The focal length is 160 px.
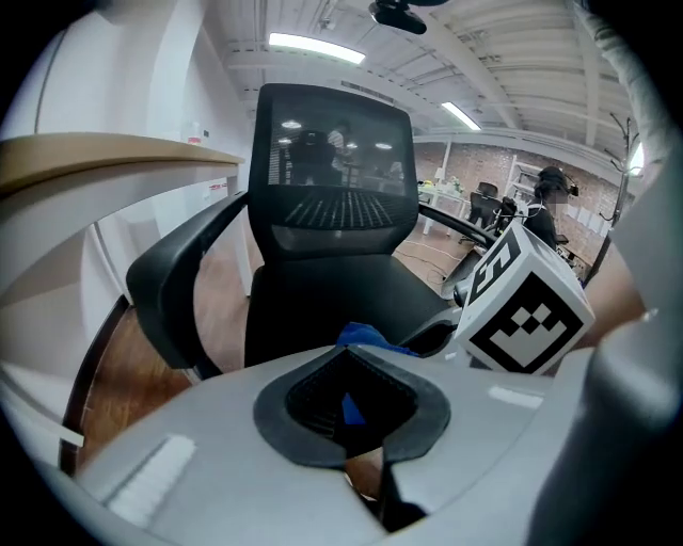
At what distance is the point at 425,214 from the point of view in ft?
1.523

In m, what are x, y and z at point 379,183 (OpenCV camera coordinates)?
(0.108, -0.248, 0.435)

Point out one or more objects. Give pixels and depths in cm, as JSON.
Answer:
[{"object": "cloth", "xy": [369, 338], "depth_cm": 21.1}]

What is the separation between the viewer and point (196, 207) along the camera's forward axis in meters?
1.301

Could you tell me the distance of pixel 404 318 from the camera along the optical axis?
0.346 meters

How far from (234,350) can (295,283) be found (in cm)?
57.1

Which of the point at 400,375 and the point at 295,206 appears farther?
the point at 295,206

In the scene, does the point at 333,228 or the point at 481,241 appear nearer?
the point at 481,241

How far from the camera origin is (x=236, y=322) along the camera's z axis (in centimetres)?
75.7

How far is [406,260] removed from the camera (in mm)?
1627

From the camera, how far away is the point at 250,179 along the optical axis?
0.305m

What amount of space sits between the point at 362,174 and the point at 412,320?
407mm

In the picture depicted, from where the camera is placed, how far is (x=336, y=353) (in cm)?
9.5

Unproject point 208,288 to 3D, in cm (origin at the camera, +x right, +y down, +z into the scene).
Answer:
(-93.2, 14.3, 92.5)

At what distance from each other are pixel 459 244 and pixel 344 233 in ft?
9.198

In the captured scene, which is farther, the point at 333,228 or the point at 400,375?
the point at 333,228

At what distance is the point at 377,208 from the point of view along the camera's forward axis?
45.5cm

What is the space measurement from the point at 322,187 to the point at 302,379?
0.419 metres
